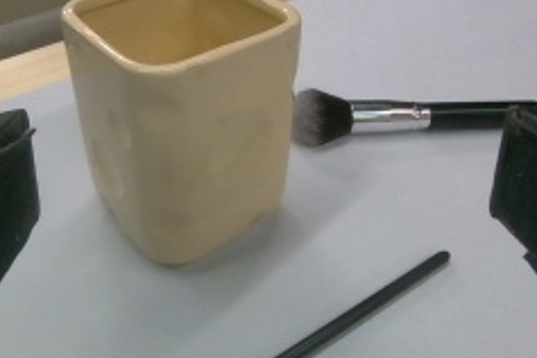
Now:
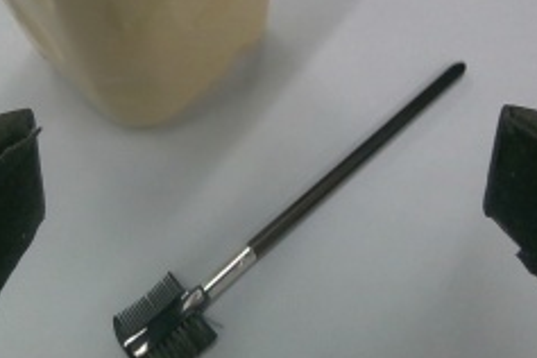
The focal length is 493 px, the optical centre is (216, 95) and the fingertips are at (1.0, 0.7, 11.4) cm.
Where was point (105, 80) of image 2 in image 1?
[151, 212]
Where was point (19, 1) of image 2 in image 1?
[102, 144]
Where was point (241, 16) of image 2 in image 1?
[262, 184]
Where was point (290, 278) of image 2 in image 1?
out of view
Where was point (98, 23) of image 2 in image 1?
[158, 161]
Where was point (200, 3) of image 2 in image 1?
[231, 162]
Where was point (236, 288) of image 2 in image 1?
out of view
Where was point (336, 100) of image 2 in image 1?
[336, 269]
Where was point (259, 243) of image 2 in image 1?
out of view
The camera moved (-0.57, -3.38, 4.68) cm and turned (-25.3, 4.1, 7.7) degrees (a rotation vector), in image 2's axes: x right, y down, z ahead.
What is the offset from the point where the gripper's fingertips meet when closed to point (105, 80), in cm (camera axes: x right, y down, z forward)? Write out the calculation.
In image 1: (151, 212)
Lens distortion: small
With the camera's turn undone = (151, 212) rotated by (25.3, -4.1, -7.7) degrees = (117, 2)
Disparity in y = 2 - 80 = -78 px
Pixels from centre = 2 - 95 = -93 px
Depth = (focal length * move down - pixels from centre * move ahead) / disparity = (493 * (-3.38) - (-93) * 4.68) / (-78) = (-1666.34 - (-435.24)) / (-78) = -1231.1 / (-78) = 15.8 cm
Right of the camera = (x - centre x) * depth / focal length = (105 - 216) * 15.8 / 493 = -3.6 cm
Down from the camera = (y - centre y) * depth / focal length = (80 - 95) * 15.8 / 493 = -0.5 cm
Offset = (right, down, depth) - fingertips = (-3.6, -0.5, 15.8) - (1.0, 0.7, 11.4) = (-4.6, -1.2, 4.4) cm
Is that point where the fingertips would close? no
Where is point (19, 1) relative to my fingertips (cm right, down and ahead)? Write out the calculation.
In image 1: (102, 144)
Lens distortion: small
With the camera's turn undone = (102, 144) rotated by (25.3, -4.1, -7.7) degrees = (50, -62)
Disparity in y = -62 - 1 = -63 px
Pixels from centre = -62 - 95 = -157 px
Depth = (focal length * move down - pixels from centre * move ahead) / disparity = (493 * (-3.38) - (-157) * 4.68) / (-63) = (-1666.34 - (-734.76)) / (-63) = -931.58 / (-63) = 14.8 cm
Right of the camera = (x - centre x) * depth / focal length = (19 - 216) * 14.8 / 493 = -5.9 cm
Down from the camera = (y - centre y) * depth / focal length = (1 - 95) * 14.8 / 493 = -2.8 cm
Offset = (right, down, depth) - fingertips = (-5.9, -2.8, 14.8) - (1.0, 0.7, 11.4) = (-6.9, -3.5, 3.4) cm
Is that point where the fingertips would close? no
